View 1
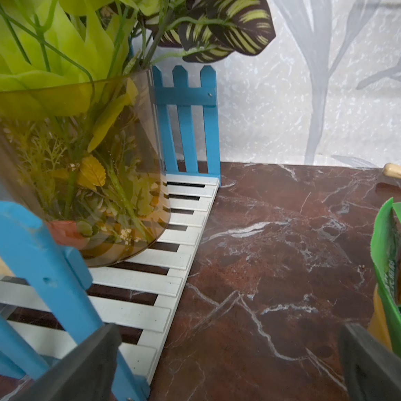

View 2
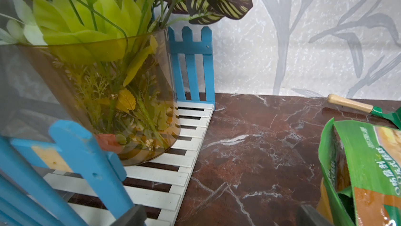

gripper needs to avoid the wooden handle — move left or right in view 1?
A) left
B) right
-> A
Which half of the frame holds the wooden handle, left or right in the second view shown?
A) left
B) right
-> B
